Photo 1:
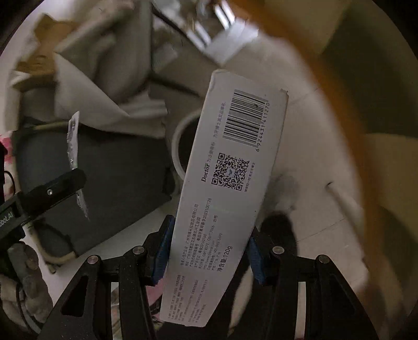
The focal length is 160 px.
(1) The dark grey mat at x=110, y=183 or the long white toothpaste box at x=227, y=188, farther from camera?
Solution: The dark grey mat
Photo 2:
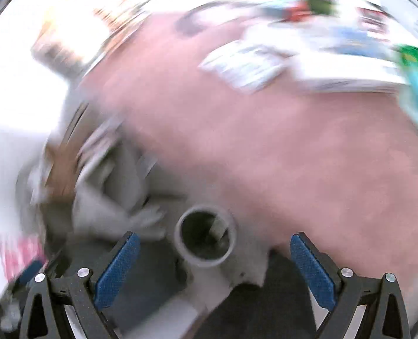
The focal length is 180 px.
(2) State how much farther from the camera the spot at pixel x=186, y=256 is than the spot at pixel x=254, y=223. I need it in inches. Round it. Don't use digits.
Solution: Eighteen inches
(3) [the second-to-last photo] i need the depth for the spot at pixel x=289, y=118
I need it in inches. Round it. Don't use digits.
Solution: Twenty-one inches
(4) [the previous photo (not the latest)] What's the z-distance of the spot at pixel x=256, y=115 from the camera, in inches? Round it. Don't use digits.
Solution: Three inches
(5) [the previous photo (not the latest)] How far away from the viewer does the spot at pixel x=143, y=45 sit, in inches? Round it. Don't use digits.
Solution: Eleven inches
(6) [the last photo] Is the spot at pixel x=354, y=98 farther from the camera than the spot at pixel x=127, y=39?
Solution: No
